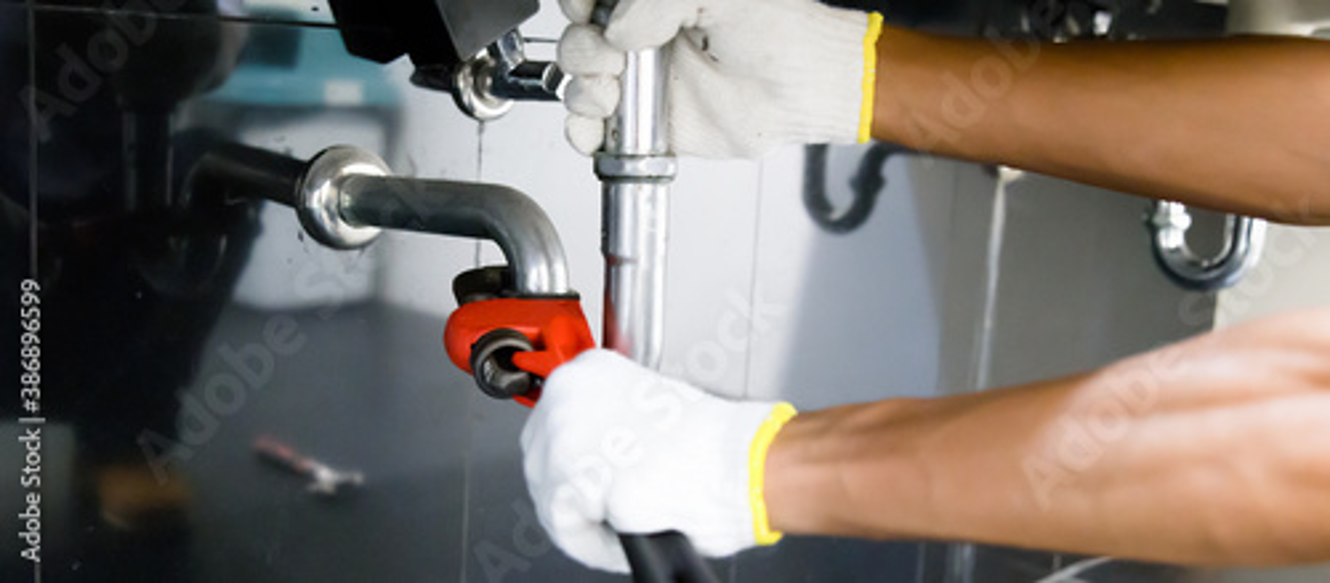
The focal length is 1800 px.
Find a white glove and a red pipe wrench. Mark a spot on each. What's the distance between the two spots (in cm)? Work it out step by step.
White glove: at (645, 461), depth ≈ 85.7 cm
Red pipe wrench: at (512, 336), depth ≈ 92.4 cm
Gap in the image plane ≈ 9.0 cm
Depth gap = 92.4 - 85.7 = 6.7 cm
Total distance = √(gap in the image plane² + depth gap²) = √(9.0² + 6.7²) = 11.2 cm
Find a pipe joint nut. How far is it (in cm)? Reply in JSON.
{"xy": [328, 195], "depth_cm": 111.5}
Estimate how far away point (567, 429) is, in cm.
87.0
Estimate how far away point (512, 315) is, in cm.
93.7
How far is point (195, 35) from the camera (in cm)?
106.9
